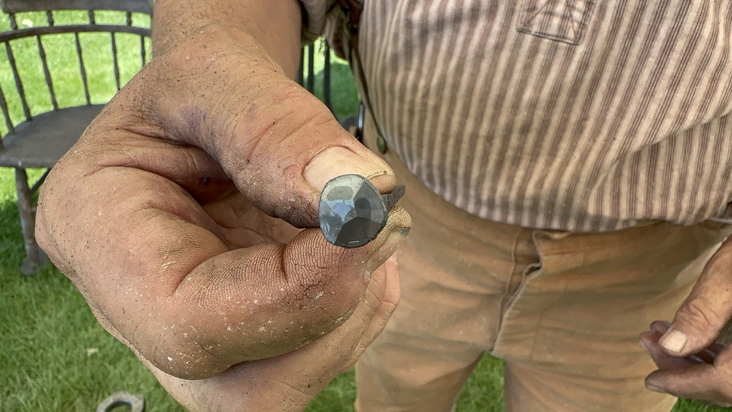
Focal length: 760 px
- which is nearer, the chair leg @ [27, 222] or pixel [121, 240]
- pixel [121, 240]
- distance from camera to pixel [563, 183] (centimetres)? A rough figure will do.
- 75 cm
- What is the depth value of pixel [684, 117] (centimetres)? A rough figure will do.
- 70 cm
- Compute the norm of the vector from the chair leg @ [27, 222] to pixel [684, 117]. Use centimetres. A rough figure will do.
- 171 cm
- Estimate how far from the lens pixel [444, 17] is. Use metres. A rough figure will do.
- 0.71 m
